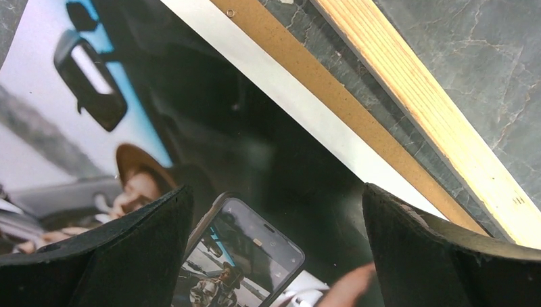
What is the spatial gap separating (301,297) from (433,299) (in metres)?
0.127

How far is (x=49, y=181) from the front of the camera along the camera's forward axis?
0.201 m

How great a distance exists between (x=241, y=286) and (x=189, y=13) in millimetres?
169

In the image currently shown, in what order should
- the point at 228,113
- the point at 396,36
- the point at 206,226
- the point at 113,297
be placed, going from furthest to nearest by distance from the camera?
the point at 206,226 > the point at 228,113 > the point at 396,36 > the point at 113,297

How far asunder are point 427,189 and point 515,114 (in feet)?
0.184

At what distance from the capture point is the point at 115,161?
18.6 cm

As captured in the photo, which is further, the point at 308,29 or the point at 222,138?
the point at 222,138

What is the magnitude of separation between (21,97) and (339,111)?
0.194m

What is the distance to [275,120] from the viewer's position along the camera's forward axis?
0.526 feet

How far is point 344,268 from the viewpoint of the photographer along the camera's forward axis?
0.178 meters

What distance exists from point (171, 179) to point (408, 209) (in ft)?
0.448

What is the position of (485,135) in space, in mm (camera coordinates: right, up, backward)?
(111, 9, -146)

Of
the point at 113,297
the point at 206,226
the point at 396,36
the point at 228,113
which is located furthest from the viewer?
the point at 206,226

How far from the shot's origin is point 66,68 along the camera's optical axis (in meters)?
0.174

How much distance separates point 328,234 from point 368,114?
7.5 cm

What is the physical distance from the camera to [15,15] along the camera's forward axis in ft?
0.570

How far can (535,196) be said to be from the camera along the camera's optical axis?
0.149 meters

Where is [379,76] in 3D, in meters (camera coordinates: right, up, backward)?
(0.050, 0.035, -0.131)

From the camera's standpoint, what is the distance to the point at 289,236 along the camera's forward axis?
7.05 inches

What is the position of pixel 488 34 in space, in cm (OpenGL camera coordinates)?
(10.3, 5.6, -13.4)

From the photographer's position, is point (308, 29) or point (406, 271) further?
point (308, 29)

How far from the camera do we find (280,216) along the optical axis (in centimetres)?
17.6

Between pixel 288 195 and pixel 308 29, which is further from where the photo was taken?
pixel 288 195
